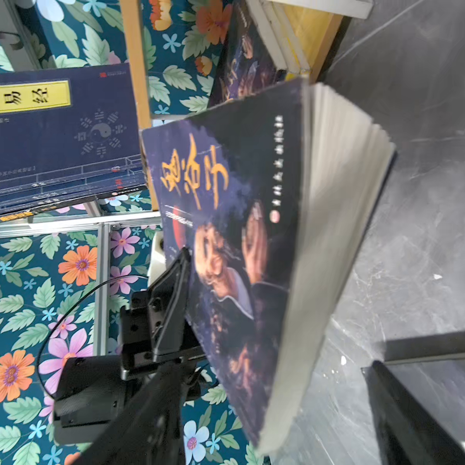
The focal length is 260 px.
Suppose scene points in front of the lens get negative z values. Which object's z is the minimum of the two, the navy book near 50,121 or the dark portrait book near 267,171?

The navy book

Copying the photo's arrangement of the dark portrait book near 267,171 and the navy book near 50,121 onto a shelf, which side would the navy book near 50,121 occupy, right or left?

Left

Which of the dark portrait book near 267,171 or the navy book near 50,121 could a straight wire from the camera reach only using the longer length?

The navy book

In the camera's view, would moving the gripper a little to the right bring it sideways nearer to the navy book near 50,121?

No

